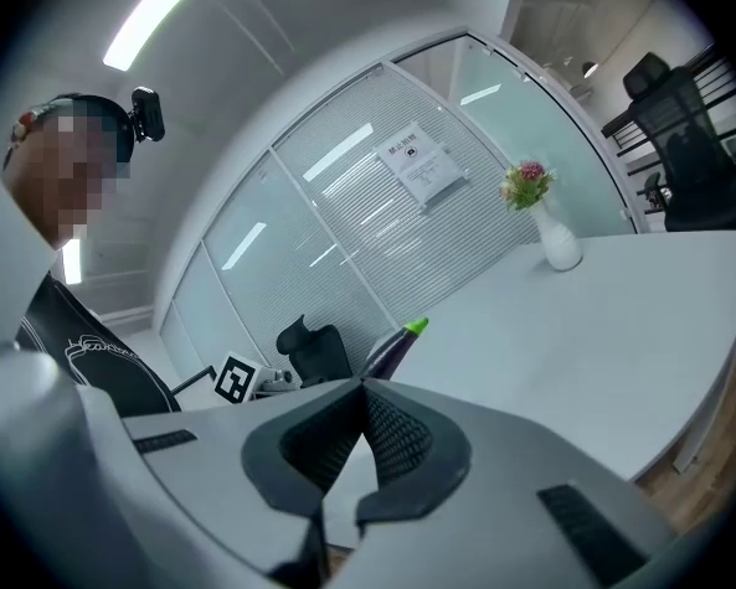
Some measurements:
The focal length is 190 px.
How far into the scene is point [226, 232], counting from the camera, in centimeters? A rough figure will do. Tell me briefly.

Along the camera's viewing axis, point [226, 232] is 143 centimeters out.

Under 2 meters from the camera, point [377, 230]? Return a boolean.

true

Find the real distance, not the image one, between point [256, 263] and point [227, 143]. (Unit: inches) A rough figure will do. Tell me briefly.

Measured in 3D, the distance from point [256, 263] to point [227, 143] is 55 inches.

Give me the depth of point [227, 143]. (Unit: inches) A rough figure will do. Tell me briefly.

The camera is separated from point [227, 143] by 52 inches.

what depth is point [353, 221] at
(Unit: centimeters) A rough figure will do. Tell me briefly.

Point [353, 221] has a depth from the camera of 115 centimeters.

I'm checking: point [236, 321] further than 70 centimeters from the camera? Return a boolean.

true

